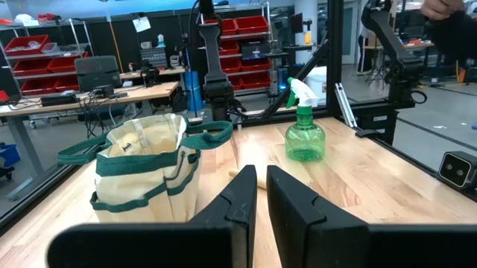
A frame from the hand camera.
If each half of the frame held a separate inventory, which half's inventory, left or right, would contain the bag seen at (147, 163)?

left

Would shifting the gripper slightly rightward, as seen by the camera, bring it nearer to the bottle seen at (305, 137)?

yes

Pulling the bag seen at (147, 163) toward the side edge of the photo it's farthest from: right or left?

right

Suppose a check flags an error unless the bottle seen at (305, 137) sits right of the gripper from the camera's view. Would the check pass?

yes

